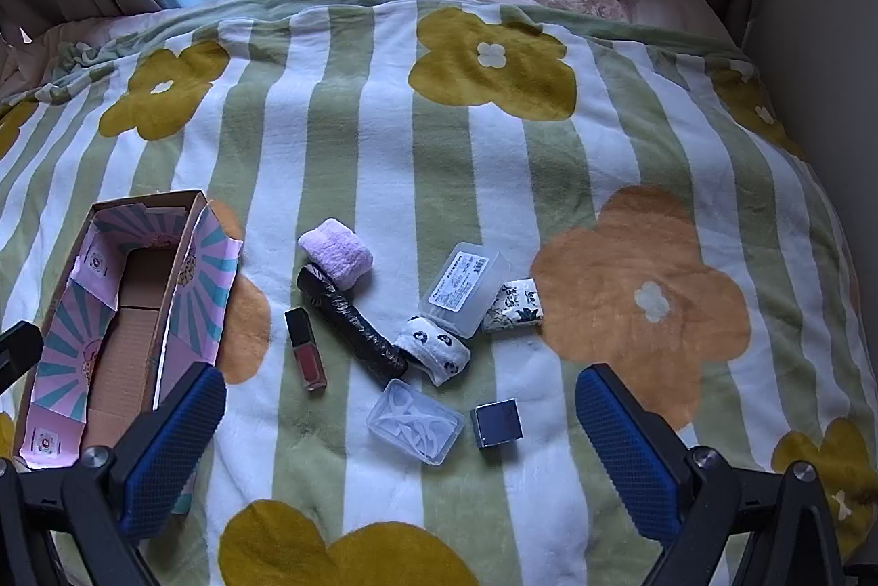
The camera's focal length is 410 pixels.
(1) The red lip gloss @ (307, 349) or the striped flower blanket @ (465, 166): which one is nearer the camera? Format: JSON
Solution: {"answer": "red lip gloss"}
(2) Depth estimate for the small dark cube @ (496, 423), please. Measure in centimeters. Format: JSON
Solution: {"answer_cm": 32.5}
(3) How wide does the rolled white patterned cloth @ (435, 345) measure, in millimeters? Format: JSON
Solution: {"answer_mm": 41}
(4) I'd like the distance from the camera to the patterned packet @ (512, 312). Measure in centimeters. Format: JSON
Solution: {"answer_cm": 38.8}
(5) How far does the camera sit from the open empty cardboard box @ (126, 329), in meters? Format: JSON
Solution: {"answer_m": 0.408}
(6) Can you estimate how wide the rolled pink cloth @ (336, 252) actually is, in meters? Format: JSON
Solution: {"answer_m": 0.049}
